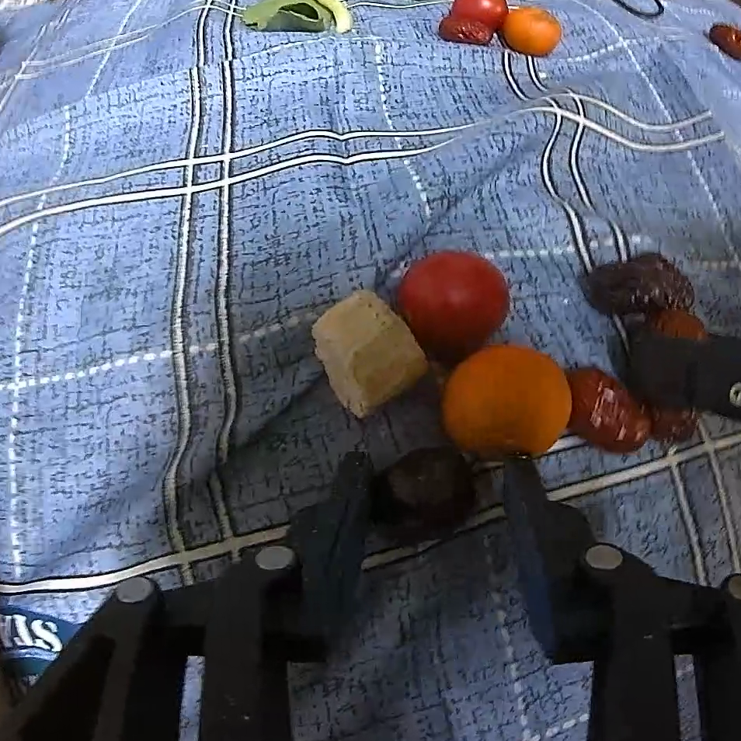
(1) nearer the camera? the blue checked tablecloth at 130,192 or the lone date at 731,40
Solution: The blue checked tablecloth sits closer.
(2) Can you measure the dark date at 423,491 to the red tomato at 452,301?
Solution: Close to 5.1 centimetres.
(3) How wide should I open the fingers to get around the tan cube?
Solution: Best guess: 2.5 centimetres.
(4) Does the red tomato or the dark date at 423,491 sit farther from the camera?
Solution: The red tomato is further.
